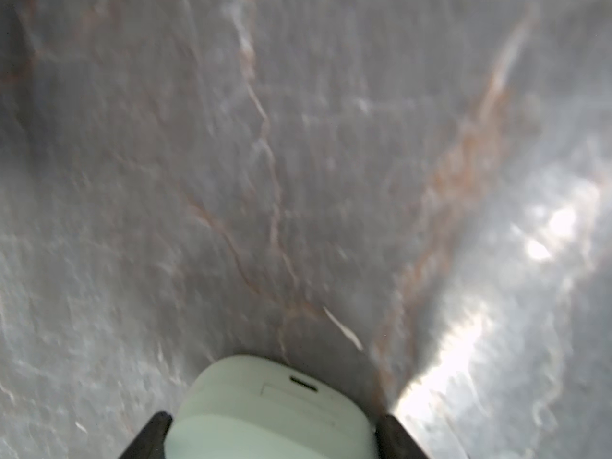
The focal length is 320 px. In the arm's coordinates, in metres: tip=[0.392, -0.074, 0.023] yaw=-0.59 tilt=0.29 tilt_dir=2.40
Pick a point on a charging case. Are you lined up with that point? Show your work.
Charging case: at (270, 449)
Spot straight below the gripper: (271, 430)
Gap right in the picture ≈ 0.004 m
Gap up in the picture ≈ 0.014 m (as if seen from straight overhead; perspective puts the point's pixel below the landing spot)
Picture right, in the arm's axes = (cos(yaw), sin(yaw)) = (cos(-0.59), sin(-0.59)) = (0.831, -0.556)
Picture up, in the arm's axes = (-sin(yaw), cos(yaw)) = (0.556, 0.831)
Move = gap right × picture right + gap up × picture up = 0.004 × (0.831, -0.556) + 0.014 × (0.556, 0.831) = (0.011, 0.009) m
Target = tip + move = (0.392, -0.074) + (0.011, 0.009) = (0.403, -0.065) m
Length of the move = √(0.011² + 0.009²) = 0.014 m
Lined up (within 0.02 m)? 0.014 < 0.02, so yes
